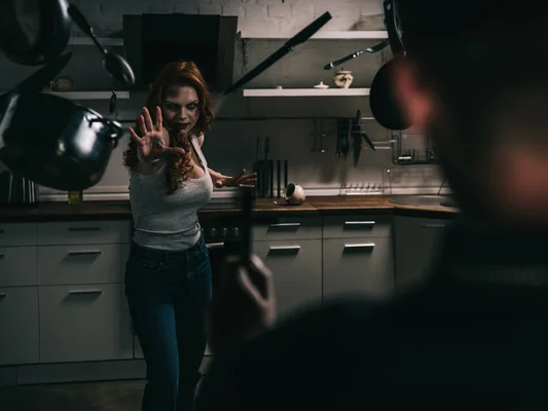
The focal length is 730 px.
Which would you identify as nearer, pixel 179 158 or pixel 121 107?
pixel 179 158

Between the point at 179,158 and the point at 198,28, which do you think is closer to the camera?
the point at 179,158

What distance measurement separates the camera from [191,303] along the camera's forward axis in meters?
2.34

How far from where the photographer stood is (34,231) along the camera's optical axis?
365 cm

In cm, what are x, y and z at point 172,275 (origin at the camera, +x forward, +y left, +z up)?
(230, 32, -22)

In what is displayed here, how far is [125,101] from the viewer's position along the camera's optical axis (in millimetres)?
4259

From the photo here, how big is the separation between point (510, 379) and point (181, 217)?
205 cm

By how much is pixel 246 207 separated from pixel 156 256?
1221mm

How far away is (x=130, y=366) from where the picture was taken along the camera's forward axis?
151 inches

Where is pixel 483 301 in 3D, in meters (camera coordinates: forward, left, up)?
(0.34, -0.10, -0.04)

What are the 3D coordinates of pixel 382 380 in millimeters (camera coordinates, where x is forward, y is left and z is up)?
(344, -52, -83)

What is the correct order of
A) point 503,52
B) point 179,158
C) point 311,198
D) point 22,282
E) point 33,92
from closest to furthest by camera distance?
point 503,52 → point 33,92 → point 179,158 → point 22,282 → point 311,198

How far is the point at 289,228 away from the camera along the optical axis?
12.6 ft

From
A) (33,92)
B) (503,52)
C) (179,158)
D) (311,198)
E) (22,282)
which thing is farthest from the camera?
(311,198)

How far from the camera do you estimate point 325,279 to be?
155 inches

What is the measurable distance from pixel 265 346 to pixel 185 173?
1.95 meters

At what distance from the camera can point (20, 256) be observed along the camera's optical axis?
366cm

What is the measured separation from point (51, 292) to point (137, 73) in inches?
48.3

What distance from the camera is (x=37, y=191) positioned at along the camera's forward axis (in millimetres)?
4031

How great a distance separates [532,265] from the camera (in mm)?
330

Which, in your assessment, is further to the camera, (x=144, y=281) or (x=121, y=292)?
(x=121, y=292)

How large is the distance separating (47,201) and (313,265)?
1594 millimetres

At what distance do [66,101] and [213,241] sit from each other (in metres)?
3.20
